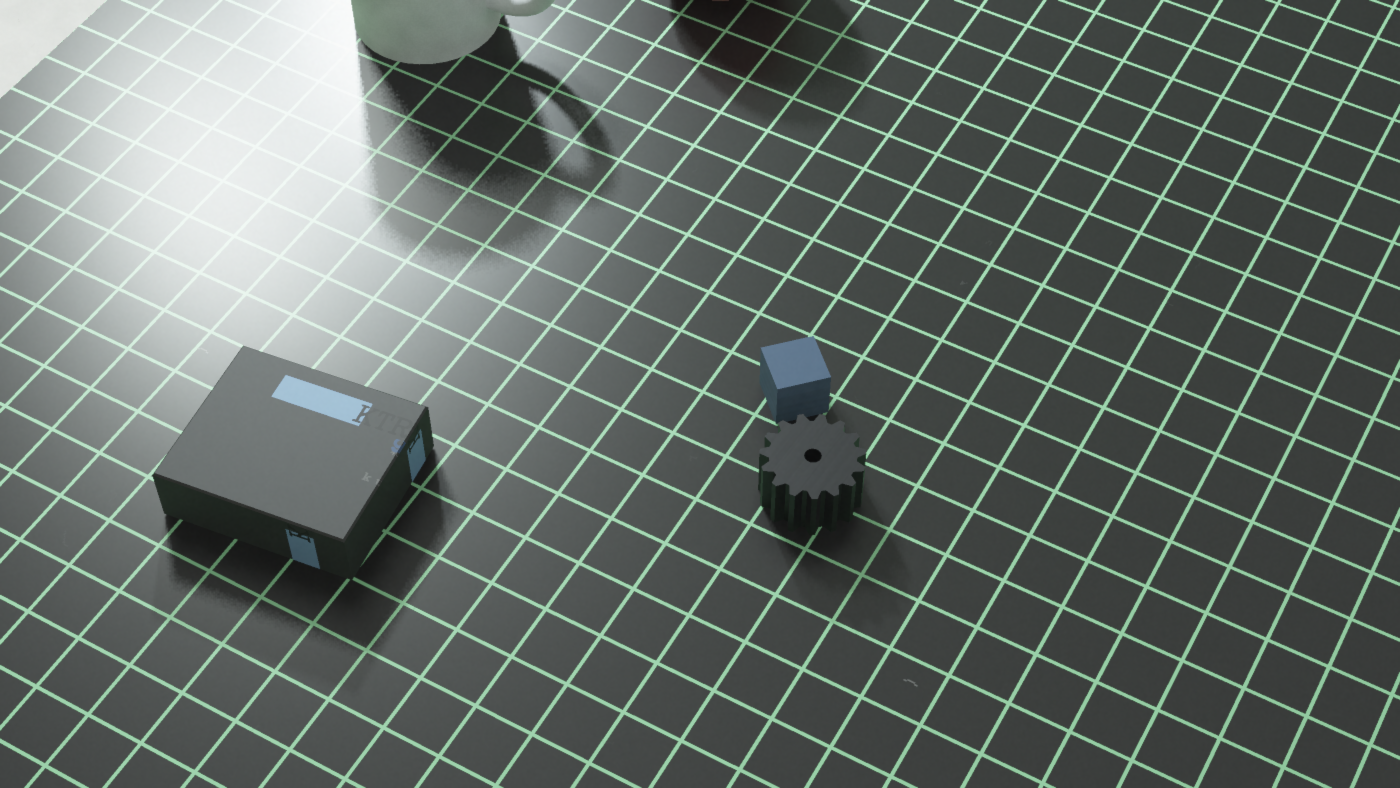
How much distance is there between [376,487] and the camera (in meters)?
0.858

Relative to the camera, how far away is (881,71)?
3.410ft

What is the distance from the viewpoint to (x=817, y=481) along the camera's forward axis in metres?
0.863

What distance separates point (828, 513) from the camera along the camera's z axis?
0.870m

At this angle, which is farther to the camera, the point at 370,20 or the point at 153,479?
the point at 370,20

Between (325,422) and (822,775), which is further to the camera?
(325,422)

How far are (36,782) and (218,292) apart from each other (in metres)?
0.235

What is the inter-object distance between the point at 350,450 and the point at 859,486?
19.6 centimetres

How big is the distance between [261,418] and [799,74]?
311 mm

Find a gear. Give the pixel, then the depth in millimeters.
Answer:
(811, 474), 865 millimeters

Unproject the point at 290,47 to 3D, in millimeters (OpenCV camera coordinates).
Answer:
(-190, -161, 1049)

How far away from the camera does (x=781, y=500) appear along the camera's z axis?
0.870 meters

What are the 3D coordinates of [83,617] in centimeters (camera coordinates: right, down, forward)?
(-23.2, 8.4, 85.2)

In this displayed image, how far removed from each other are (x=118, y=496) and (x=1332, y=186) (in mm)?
533

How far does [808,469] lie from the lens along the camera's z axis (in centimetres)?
86.6

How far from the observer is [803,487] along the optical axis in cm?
86.1

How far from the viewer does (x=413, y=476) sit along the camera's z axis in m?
0.890

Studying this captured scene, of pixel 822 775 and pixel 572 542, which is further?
pixel 572 542

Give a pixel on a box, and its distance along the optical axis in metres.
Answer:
(295, 461), 0.865 metres
